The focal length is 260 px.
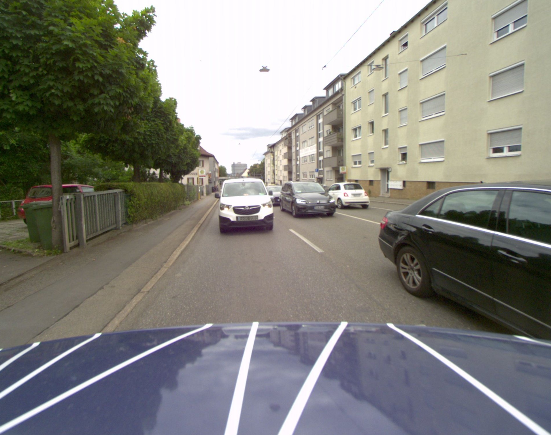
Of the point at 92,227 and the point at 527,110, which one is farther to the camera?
the point at 527,110

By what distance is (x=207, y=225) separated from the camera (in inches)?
432

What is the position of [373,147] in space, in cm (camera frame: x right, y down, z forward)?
(904, -663, 2474)

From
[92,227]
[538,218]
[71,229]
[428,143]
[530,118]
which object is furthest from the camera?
[428,143]

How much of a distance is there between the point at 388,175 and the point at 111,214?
73.8 feet

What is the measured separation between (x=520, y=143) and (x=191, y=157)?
696 inches

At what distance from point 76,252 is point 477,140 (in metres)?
18.6

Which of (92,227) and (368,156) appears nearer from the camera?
(92,227)

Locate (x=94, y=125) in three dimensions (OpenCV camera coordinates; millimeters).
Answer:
(-3844, -1947, 5112)

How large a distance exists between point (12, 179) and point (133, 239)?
14.5m

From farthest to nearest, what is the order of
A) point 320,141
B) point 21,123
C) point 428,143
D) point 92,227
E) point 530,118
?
point 320,141, point 428,143, point 530,118, point 92,227, point 21,123

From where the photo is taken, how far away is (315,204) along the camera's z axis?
11178mm

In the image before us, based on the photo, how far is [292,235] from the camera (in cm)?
835

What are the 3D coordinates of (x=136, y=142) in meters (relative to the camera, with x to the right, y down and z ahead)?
(-4.41, -2.36, 7.79)

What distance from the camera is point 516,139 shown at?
13.1 metres

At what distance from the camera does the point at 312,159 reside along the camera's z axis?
43.3 m

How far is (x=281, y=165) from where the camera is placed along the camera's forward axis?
67450 mm

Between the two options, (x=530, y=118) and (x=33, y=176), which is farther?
(x=33, y=176)

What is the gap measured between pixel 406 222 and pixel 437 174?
16.7 m

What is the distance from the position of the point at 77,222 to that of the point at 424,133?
66.9 ft

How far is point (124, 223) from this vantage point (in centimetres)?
822

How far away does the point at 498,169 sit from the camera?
13964 mm

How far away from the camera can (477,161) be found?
589 inches
